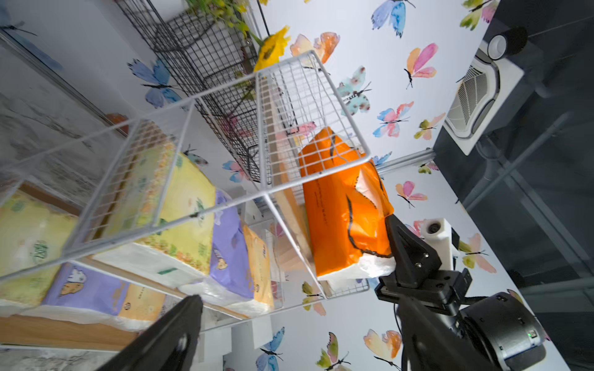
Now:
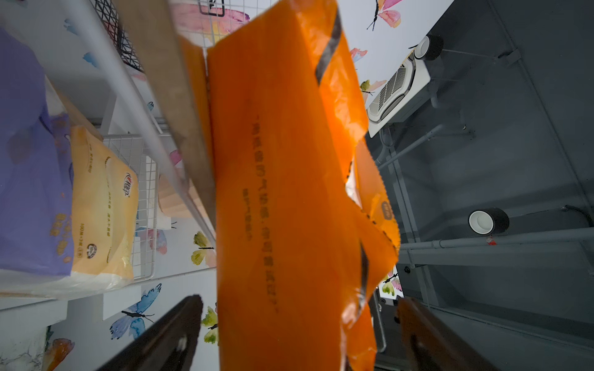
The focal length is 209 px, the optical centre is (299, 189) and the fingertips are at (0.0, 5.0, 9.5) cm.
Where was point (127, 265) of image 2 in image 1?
[270, 298]
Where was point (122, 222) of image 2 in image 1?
[265, 273]
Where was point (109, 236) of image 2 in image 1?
[262, 280]
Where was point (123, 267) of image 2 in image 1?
[269, 299]
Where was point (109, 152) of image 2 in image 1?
[255, 235]
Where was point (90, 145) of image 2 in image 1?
[250, 234]
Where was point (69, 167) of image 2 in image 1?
[246, 247]
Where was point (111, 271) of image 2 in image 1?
[265, 301]
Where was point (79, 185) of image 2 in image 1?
[250, 255]
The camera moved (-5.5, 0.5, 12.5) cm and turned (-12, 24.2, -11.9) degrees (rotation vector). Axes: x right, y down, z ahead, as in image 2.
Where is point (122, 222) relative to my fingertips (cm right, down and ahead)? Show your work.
Same point in image 1: (265, 273)
Lens distortion: small, but non-square pixels can throw off triangulation
Depth by eye ≈ 21.8 cm
Right of the camera = (x − centre x) × depth / focal length = (122 − 299) × 21.8 / 209 = -18.5 cm
Down from the camera = (y − centre y) × depth / focal length = (222 − 189) × 21.8 / 209 = 3.4 cm
Offset = (right, down, depth) − fingertips = (-18.5, 3.4, 21.8) − (0.0, 5.0, 9.5) = (-18.5, -1.6, 12.3) cm
Between the fingers? no
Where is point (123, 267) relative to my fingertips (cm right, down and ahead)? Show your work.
Same point in image 1: (269, 299)
Lens distortion: small, but non-square pixels can throw off triangulation
Depth by eye ≈ 20.5 cm
Right of the camera ≈ -17.4 cm
Down from the camera ≈ 7.2 cm
Offset = (right, down, depth) − fingertips = (-17.4, 7.2, 20.5) − (0.0, 5.0, 9.5) = (-17.4, 2.2, 11.0) cm
Between the fingers? no
